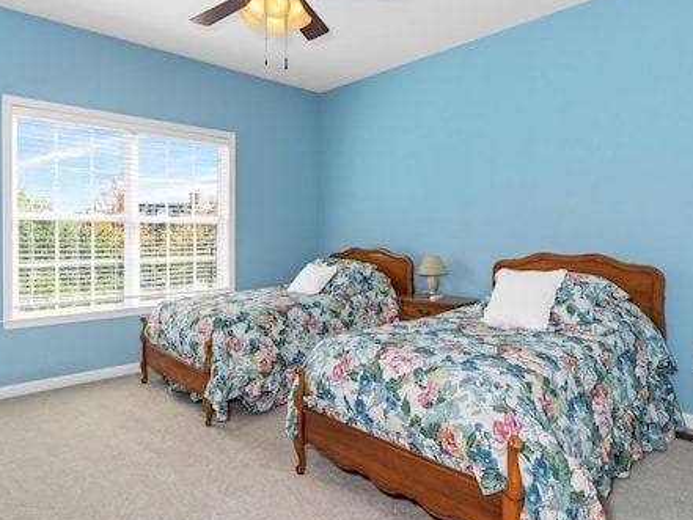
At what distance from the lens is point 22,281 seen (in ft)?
11.4

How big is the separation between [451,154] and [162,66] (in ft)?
8.82

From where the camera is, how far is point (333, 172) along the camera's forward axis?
541cm

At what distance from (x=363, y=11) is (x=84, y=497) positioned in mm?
3484

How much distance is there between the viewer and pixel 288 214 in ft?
17.3

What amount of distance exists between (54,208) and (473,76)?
360cm

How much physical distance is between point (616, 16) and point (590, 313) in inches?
80.8

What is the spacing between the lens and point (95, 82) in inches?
147

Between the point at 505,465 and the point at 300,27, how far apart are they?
2341mm

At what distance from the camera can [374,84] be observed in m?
4.96

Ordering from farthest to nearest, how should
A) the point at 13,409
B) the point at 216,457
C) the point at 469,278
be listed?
1. the point at 469,278
2. the point at 13,409
3. the point at 216,457

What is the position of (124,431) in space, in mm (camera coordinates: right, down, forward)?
(-1389, 1068, 2938)

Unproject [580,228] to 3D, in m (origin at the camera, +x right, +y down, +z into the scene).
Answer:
(1.66, -0.23, 3.64)

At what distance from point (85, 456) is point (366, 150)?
3.72m

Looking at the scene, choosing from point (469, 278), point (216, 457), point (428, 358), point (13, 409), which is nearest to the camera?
point (428, 358)

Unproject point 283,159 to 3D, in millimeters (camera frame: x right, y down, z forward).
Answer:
(-696, -1096, 5195)

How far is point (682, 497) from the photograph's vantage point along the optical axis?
2436 millimetres

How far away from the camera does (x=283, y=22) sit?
2.55 m

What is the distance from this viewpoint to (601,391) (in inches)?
97.0

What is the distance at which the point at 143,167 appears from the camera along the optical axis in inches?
162

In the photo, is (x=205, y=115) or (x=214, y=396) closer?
(x=214, y=396)

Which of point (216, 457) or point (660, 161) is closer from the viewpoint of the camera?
point (216, 457)

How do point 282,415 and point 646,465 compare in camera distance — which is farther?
point 282,415
